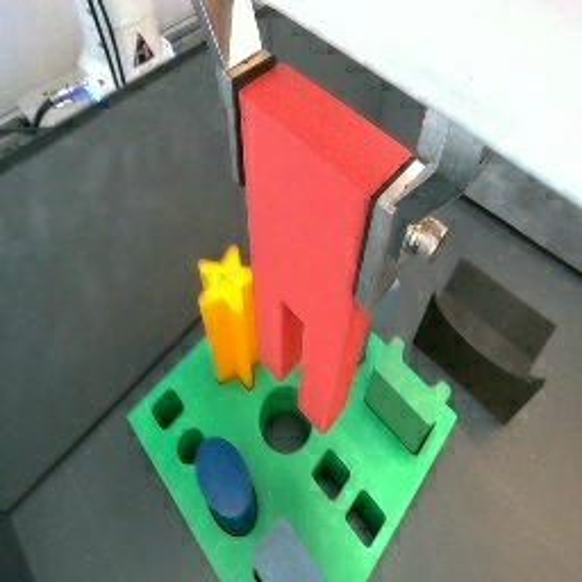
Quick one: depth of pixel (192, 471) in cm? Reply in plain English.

From the lens, pixel (192, 471) is about 32.3 cm away.

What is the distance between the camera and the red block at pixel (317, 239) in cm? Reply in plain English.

The estimated depth of the red block at pixel (317, 239) from the camera is 14.4 cm.

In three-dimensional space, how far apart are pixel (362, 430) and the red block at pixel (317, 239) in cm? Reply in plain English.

distance from pixel (362, 430) to the red block at pixel (317, 239) is roughly 23.4 cm

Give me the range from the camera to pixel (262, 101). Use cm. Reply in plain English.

The distance between the lens and pixel (262, 101) is 13.8 cm.

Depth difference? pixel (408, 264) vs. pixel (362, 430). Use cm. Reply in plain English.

How much farther pixel (408, 264) is than pixel (362, 430) from the camera: 16.1 cm.

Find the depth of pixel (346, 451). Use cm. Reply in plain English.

In camera coordinates, pixel (346, 451) has a depth of 33.1 cm.

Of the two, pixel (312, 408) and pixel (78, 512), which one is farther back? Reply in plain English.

In terms of distance to the camera, between pixel (312, 408) and pixel (78, 512) the larger belongs to pixel (78, 512).

